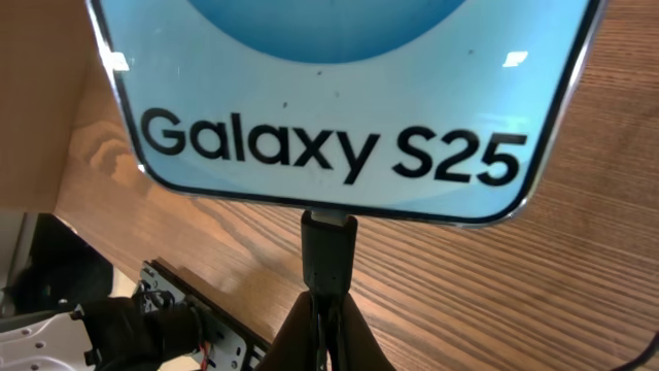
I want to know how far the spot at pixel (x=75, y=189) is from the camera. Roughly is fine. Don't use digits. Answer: Twenty-seven inches.
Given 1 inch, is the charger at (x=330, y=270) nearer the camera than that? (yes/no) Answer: No.
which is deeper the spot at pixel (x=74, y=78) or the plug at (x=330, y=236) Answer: The spot at pixel (x=74, y=78).
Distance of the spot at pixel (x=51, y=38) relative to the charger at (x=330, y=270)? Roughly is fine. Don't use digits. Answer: Thirty-three inches.
